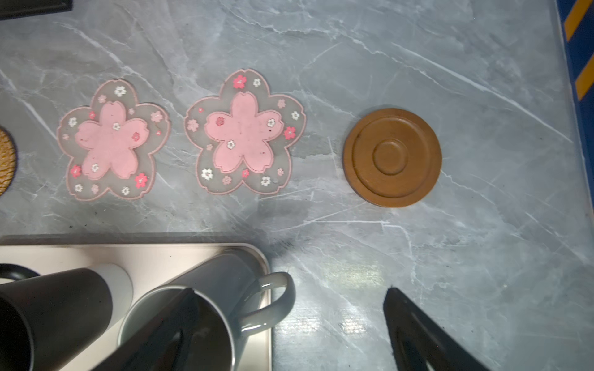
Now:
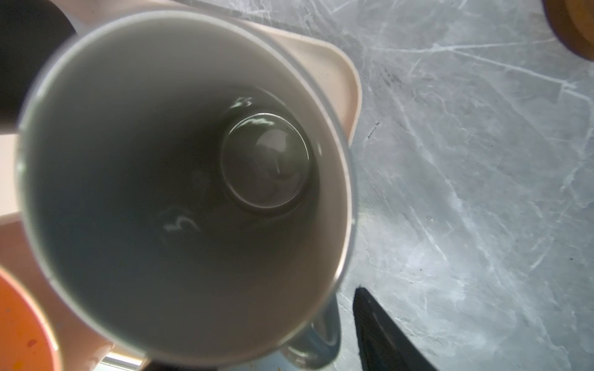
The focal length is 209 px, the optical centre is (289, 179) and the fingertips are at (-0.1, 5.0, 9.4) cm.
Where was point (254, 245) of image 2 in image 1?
out of view
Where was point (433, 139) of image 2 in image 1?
[323, 272]
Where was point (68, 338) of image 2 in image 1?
out of view
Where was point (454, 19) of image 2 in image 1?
[310, 206]
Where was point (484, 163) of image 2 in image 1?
[359, 278]
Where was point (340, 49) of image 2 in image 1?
[250, 244]
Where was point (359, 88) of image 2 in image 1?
[265, 260]
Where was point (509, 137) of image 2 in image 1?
[366, 259]
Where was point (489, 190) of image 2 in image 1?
[370, 295]
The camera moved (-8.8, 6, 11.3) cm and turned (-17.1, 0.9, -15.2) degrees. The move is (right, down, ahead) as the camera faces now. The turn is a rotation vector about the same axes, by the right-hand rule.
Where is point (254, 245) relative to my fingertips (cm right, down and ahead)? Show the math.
In image 1: out of view, so can't triangulate
Depth by eye ≈ 11.7 cm
Right of the camera ≈ -2.0 cm
Down from the camera ≈ 3.5 cm
Offset = (right, down, depth) − fingertips = (-2.0, 3.5, 11.7) − (-0.1, 5.0, 9.4) = (-1.9, -1.5, 2.3) cm
If I closed now, would that point be between the fingertips? no
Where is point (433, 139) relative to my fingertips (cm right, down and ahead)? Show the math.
In image 1: (323, 272)
Lens distortion: small
Without the rotation = (323, 272) rotated by (17.1, -0.9, 15.2) degrees = (301, 209)
Shift in x = 301 − 433 = -132 px
Pixels from centre = 301 − 289 = 12 px
Depth = (focal length × move right − pixels from centre × move ahead) ÷ shift = (209 × (-8.8) − 12 × 11.3) ÷ (-132) = (-1839.2 − 135.6) ÷ (-132) = -1974.8 ÷ (-132) = 15.0 cm
Right of the camera ≈ 10.3 cm
Down from the camera ≈ -2.7 cm
Offset = (right, down, depth) − fingertips = (10.3, -2.7, 15.0) − (-0.1, 5.0, 9.4) = (10.4, -7.7, 5.6) cm
If I closed now, would that point be between the fingertips? no
